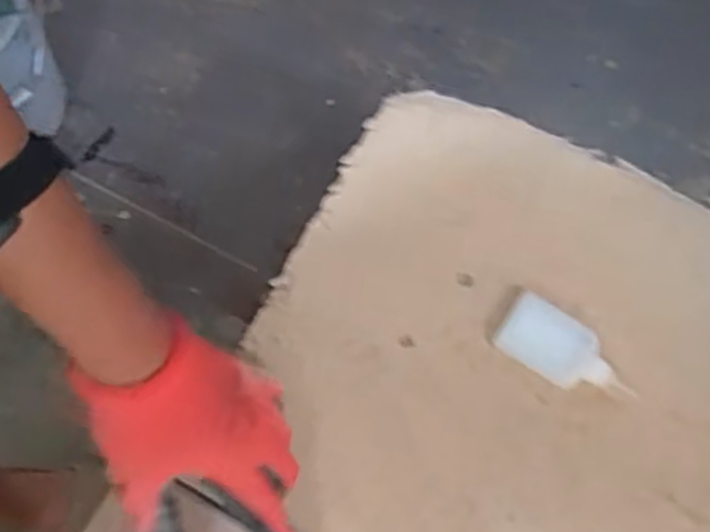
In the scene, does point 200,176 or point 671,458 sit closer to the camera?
point 671,458

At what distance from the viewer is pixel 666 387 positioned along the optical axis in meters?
0.57

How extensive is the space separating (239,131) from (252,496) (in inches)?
43.07

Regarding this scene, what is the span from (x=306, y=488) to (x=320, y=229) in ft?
0.59

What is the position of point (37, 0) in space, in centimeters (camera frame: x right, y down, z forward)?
(-50.2, -41.8, 132.8)

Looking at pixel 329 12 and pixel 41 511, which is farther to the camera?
pixel 329 12

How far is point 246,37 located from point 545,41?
561 mm

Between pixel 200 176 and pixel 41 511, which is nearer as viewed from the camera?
pixel 41 511

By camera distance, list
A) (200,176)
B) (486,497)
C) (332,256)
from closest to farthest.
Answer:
(486,497)
(332,256)
(200,176)

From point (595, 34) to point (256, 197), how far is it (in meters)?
0.71

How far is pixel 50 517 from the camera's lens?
1.22 metres

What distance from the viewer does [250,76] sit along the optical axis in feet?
5.02

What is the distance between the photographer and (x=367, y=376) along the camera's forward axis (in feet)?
1.89

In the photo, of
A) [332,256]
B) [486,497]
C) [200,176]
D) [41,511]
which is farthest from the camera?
[200,176]

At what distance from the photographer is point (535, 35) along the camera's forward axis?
1553mm

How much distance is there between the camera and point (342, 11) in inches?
62.04

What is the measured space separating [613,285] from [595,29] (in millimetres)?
1104

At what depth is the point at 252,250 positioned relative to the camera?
1401mm

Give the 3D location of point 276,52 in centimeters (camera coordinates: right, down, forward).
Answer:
(-14.6, -39.5, 155.0)

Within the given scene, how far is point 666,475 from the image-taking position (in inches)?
21.44

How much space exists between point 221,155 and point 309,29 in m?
0.30

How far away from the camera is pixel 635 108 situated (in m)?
1.52

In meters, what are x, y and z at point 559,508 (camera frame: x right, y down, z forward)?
(0.131, 0.155, 0.538)
